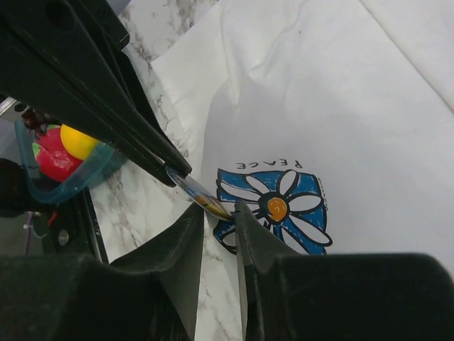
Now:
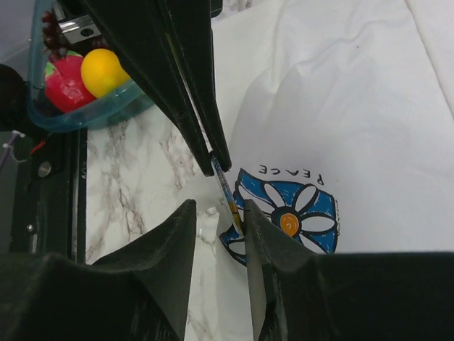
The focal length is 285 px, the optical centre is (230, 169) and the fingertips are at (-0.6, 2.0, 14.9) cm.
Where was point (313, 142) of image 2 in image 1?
[284, 135]
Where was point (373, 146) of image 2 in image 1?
[341, 121]
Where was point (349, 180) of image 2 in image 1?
[326, 158]
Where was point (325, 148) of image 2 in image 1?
[295, 136]
